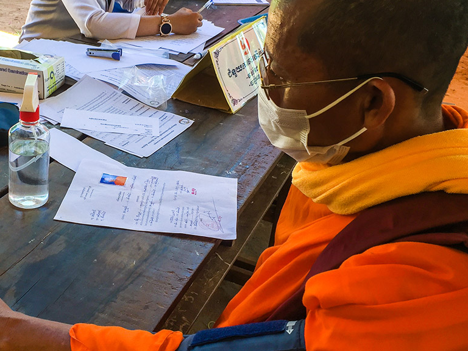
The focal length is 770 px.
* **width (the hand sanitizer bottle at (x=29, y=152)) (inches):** 2
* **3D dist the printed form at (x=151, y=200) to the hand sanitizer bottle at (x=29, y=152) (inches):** 7
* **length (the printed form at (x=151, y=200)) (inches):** 9
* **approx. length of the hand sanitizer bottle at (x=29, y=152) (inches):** 7
